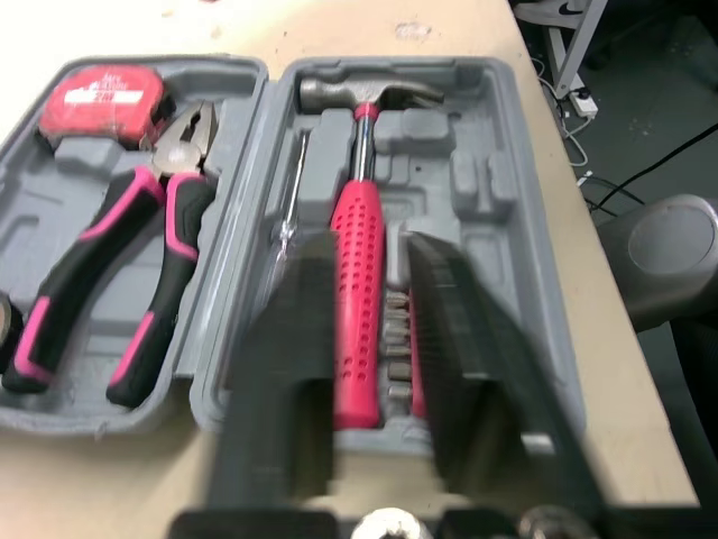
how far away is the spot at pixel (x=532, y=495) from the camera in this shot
64 mm
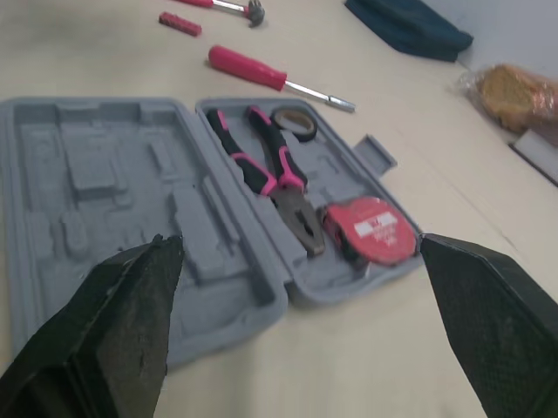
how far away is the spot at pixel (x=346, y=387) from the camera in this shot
179 mm
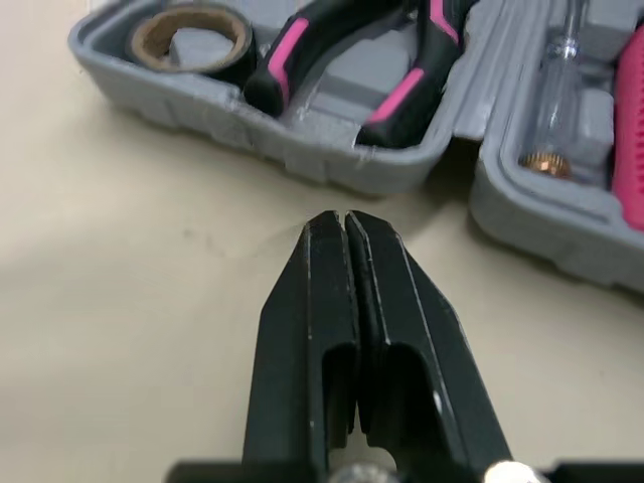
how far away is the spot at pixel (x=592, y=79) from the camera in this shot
132 mm
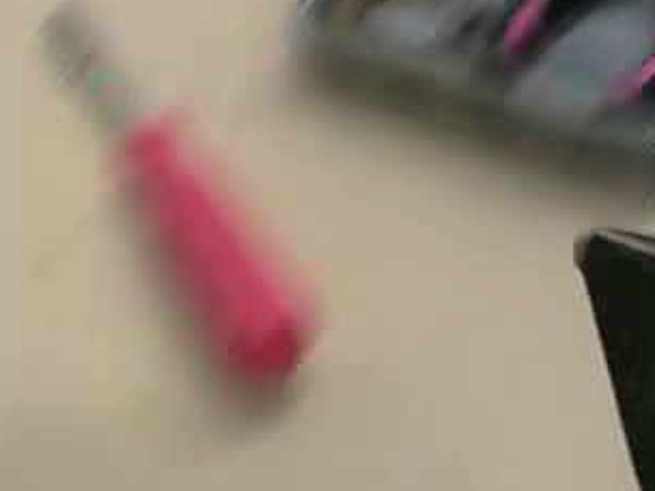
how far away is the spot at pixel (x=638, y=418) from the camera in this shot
89 mm
